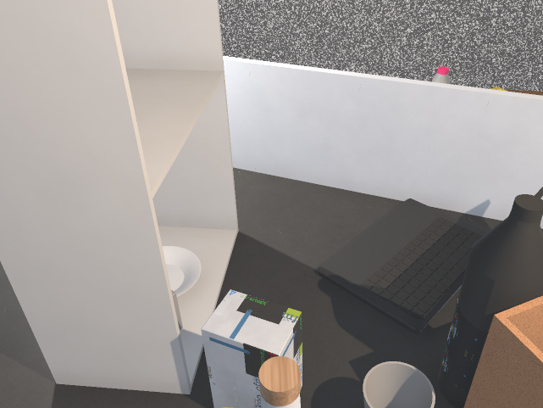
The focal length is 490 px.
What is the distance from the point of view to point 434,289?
0.812 m

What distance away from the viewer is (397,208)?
100.4cm

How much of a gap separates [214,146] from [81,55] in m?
0.451

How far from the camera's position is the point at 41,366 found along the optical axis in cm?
73.3

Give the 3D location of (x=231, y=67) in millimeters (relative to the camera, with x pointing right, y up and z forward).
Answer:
(-83, 285, 1034)

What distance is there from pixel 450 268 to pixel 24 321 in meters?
0.712

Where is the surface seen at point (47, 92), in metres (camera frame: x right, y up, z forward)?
(-0.197, 0.099, 0.444)

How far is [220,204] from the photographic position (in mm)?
938

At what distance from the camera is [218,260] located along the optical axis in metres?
0.896

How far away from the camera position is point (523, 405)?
48.4 centimetres

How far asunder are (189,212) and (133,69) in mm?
288

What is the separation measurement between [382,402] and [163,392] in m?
0.297

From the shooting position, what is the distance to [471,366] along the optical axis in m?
0.596

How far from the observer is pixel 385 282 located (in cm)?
83.0

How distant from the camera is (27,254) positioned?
0.566 meters

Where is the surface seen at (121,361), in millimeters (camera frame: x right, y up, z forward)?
(-197, -207, 660)

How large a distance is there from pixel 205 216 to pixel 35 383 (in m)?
0.395
